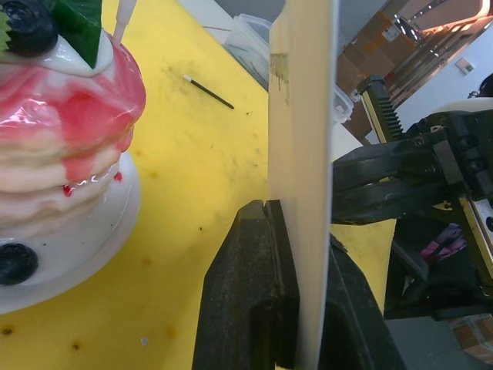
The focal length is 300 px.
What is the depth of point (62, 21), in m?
0.082
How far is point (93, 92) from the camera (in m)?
0.092
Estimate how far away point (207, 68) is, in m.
0.315
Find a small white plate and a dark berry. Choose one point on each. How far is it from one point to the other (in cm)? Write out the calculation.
Small white plate: pixel (72, 253), depth: about 11.3 cm
Dark berry: pixel (19, 264), depth: about 9.6 cm
Offset in the image plane: about 0.7 cm
Depth offset = 11.3 - 9.6 = 1.7 cm
Total distance = sqrt(offset in the image plane^2 + depth offset^2) = sqrt(0.7^2 + 1.7^2) = 1.8 cm
